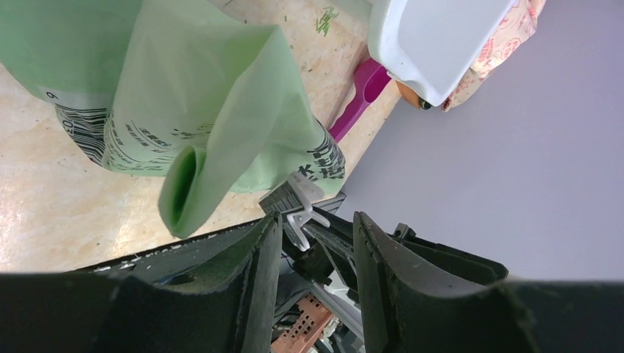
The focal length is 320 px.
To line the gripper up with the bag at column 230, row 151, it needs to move 26 millimeters to the left.
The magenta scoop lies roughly 396 millimeters from the fingertips.
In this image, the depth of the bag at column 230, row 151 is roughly 97 millimeters.
